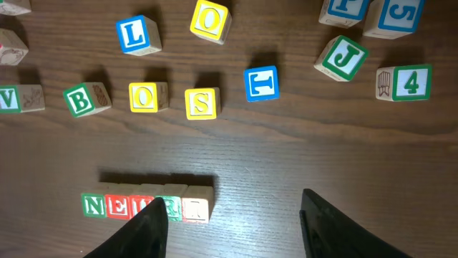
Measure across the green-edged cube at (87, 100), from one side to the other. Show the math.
True size ~ 3.2 cm
Opposite edges: (81, 84), (93, 113)
Size in pixels = sqrt((93 - 81)**2 + (113 - 84)**2) = 31 px
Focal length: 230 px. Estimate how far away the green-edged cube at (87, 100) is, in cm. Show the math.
Distance = focal length * true size / size in pixels = 230 * 3.2 / 31 = 23.7 cm
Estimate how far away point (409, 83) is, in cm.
19.9
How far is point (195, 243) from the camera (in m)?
0.294
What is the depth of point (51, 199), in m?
0.312
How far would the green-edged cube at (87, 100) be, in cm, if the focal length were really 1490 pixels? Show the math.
Distance = focal length * true size / size in pixels = 1490 * 3.2 / 31 = 153.8 cm
